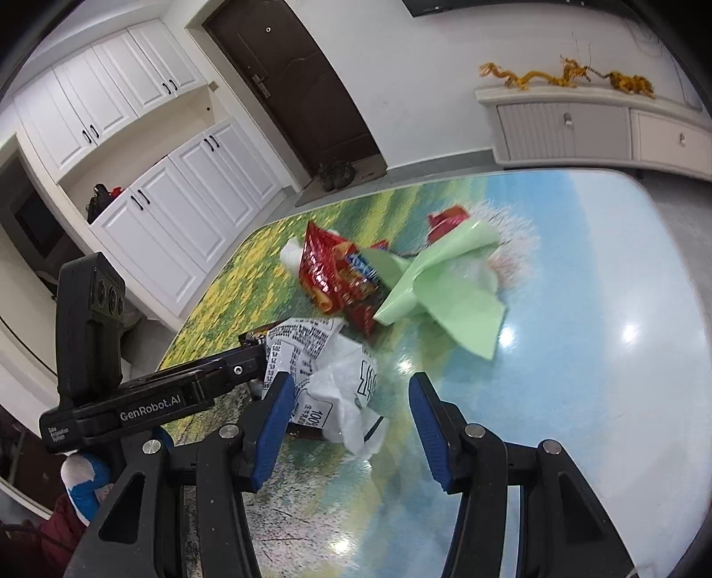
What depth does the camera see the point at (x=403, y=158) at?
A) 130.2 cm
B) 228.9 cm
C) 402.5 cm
A) 130.2 cm
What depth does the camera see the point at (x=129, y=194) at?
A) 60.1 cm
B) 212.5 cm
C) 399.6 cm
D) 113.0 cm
D) 113.0 cm
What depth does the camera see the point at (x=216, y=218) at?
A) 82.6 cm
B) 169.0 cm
B) 169.0 cm
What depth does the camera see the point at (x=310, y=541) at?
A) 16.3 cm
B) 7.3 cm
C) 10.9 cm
C) 10.9 cm
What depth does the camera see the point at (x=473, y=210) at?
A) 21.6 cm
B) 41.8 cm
A) 21.6 cm
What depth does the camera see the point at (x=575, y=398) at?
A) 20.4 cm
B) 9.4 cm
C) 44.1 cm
B) 9.4 cm
